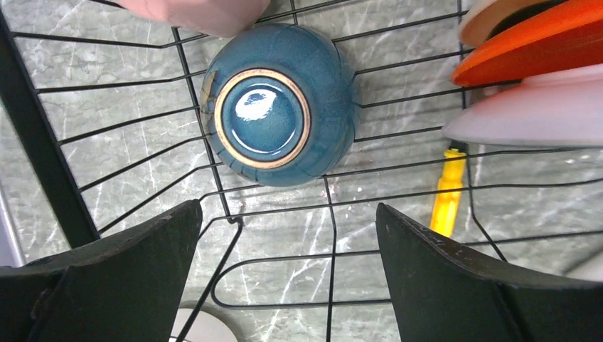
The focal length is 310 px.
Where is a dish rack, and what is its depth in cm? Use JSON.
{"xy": [43, 145], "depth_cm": 14.8}
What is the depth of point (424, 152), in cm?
26.7
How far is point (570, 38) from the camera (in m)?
0.13
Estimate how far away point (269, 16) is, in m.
0.25
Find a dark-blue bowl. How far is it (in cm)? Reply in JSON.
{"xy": [281, 94], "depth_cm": 17.6}
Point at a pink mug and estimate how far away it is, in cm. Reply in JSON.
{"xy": [218, 18], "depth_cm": 18.3}
